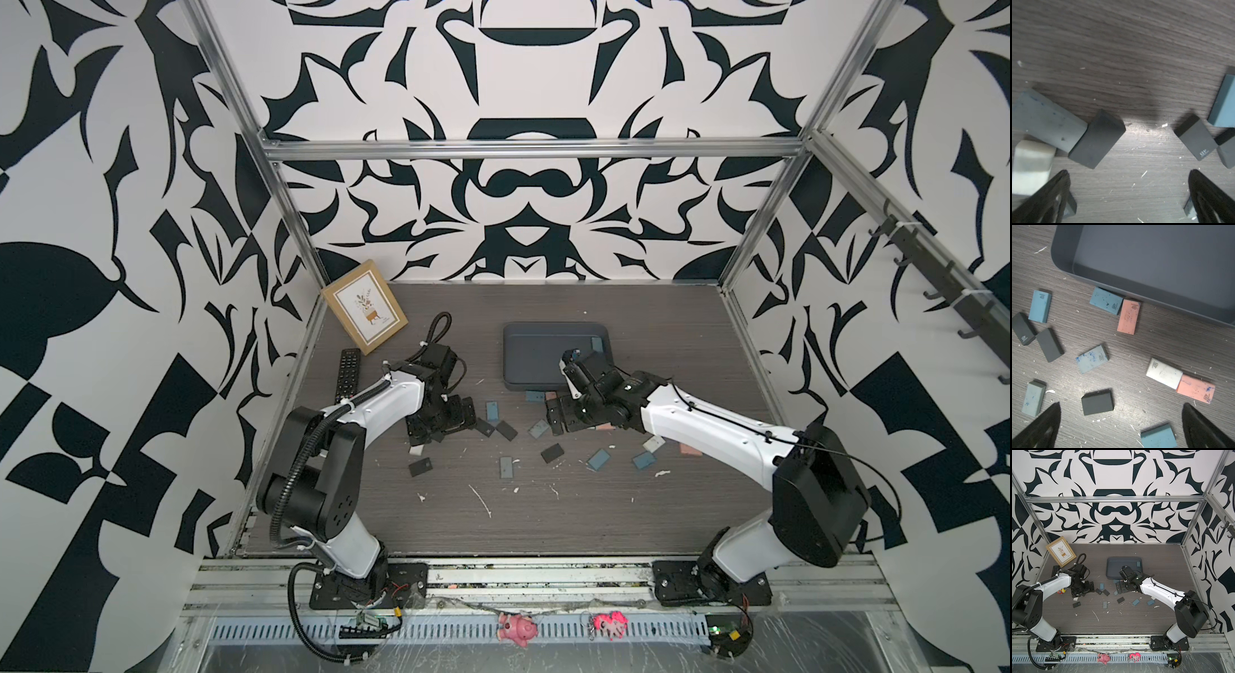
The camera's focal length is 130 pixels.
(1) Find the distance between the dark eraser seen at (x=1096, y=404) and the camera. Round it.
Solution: Approximately 7 inches
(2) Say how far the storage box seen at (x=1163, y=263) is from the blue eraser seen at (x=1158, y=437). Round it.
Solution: Approximately 9 inches
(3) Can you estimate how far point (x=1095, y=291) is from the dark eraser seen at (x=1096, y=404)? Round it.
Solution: Approximately 6 inches
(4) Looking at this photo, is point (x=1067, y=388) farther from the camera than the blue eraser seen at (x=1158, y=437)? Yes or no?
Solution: Yes
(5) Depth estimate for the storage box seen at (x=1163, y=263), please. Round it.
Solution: Approximately 7 inches
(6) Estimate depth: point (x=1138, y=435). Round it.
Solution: Approximately 7 inches
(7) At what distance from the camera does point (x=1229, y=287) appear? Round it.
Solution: Approximately 7 inches
